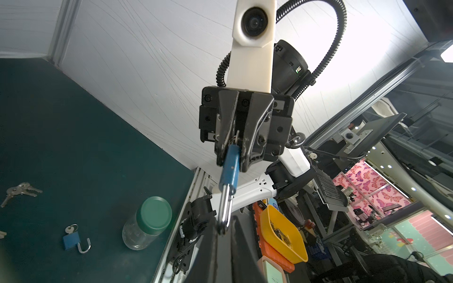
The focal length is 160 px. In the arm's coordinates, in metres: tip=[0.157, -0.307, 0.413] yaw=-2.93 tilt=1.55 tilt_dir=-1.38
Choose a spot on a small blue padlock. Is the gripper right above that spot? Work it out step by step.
Small blue padlock: at (229, 168)
Spot straight below the gripper: below the picture
Offset right in the picture: about -0.013 m
Offset up in the picture: about 0.018 m
Picture right, in the arm's axes = (cos(yaw), sin(yaw)) = (cos(-2.93), sin(-2.93)) = (-0.978, -0.210)
Picture up, in the arm's axes = (-sin(yaw), cos(yaw)) = (0.210, -0.978)
Move = offset right * picture right + offset up * picture up = -0.013 * (-0.978, -0.210) + 0.018 * (0.210, -0.978) = (0.016, -0.015) m
Target = tip + move = (0.157, -0.307) + (0.016, -0.015) = (0.173, -0.322) m
Length of the move = sqrt(0.016^2 + (-0.015)^2) = 0.022 m
Lined up (within 0.02 m)? 0.022 >= 0.02, so no
